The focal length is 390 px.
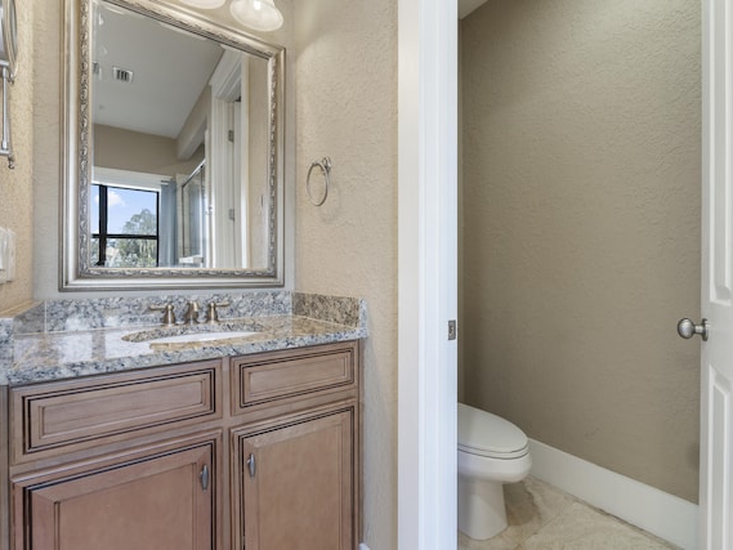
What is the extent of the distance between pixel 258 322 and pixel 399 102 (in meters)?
0.99

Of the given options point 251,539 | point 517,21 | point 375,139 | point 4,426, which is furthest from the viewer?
point 517,21

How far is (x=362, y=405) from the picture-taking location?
1.38 m

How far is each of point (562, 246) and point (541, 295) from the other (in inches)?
10.7

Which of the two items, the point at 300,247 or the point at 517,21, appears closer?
the point at 300,247

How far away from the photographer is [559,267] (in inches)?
76.1

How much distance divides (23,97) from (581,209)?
2120 millimetres

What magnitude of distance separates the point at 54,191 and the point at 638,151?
2232mm

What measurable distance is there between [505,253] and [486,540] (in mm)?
1374

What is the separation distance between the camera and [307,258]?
1.73m

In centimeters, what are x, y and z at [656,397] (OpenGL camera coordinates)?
(121, -51, -160)

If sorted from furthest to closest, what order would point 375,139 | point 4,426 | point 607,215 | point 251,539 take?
point 607,215, point 375,139, point 251,539, point 4,426

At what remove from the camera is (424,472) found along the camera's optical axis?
114 cm

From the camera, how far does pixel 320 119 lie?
163 centimetres

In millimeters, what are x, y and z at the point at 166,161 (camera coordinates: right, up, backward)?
(-776, 442, -1551)

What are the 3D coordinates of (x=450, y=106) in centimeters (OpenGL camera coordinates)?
(25, 50, -115)

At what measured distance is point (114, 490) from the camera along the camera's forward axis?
37.0 inches

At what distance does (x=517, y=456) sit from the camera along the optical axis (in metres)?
1.46

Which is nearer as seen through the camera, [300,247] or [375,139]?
[375,139]

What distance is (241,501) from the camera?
1109mm

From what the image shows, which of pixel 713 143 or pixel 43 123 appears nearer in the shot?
pixel 713 143

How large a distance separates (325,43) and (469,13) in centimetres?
129

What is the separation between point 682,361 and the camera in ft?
5.01
